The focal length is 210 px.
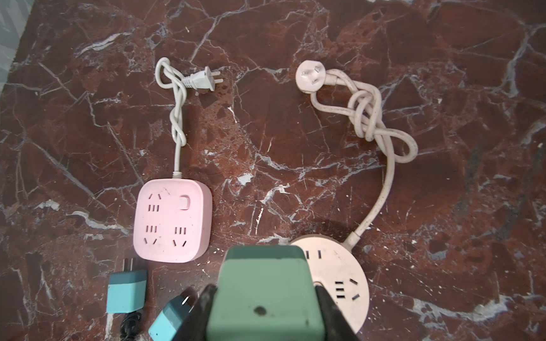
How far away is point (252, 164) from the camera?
0.29m

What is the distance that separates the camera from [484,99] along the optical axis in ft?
0.85

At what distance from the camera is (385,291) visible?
0.789 feet

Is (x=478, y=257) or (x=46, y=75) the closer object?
(x=478, y=257)

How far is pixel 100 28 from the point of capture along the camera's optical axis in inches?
15.23

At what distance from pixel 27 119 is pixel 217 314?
0.56 m

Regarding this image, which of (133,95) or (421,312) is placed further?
(133,95)

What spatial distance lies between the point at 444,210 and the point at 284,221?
0.18 metres

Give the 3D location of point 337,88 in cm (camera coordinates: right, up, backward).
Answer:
(8.4, 10.1, -28.9)

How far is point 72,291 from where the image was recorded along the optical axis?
305mm

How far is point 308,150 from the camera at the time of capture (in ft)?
0.92

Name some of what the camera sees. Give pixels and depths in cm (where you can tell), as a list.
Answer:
- pink square socket [171,220]: 26.4 cm
- beige round socket [337,278]: 22.4 cm
- mint-green plug [262,270]: 9.0 cm
- tabletop [459,80]: 26.6 cm
- white cord [177,159]

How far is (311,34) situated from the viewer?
309mm

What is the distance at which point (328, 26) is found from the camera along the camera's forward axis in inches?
12.08

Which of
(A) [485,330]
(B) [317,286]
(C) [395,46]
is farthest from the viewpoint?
(C) [395,46]

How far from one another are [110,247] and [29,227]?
0.570 ft

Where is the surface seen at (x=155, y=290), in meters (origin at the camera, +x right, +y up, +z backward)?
(-0.162, -0.154, -0.284)

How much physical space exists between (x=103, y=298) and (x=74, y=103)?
0.32m
